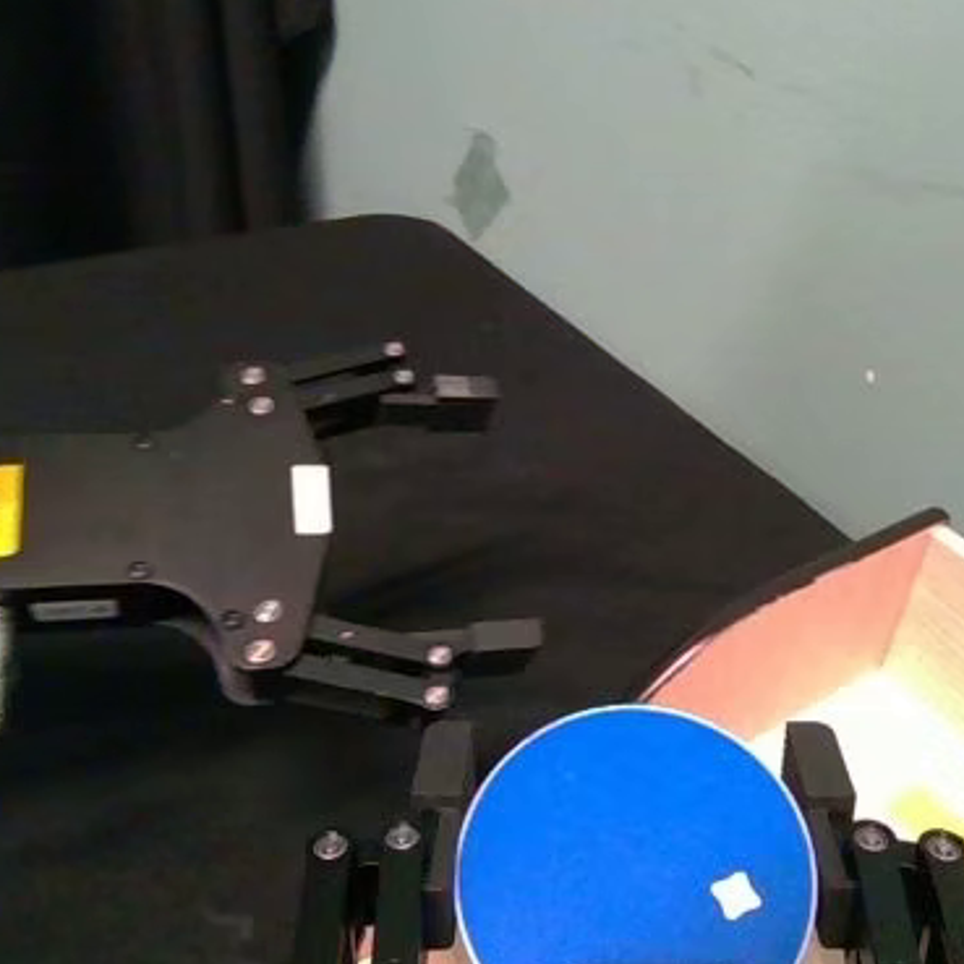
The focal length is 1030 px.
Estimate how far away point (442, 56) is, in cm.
68.9
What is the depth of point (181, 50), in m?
0.780
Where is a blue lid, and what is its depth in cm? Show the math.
Location: (683, 886)
Opposite edges: (459, 848), (807, 841)
Span in pixels = √((807 − 459)² + (848 − 841)²) = 348 px
Real span ≈ 4.5 cm
Depth = focal length × real span ÷ span in pixels = 1030 × 4.5 ÷ 348 = 13.3 cm
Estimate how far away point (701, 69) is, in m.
0.499
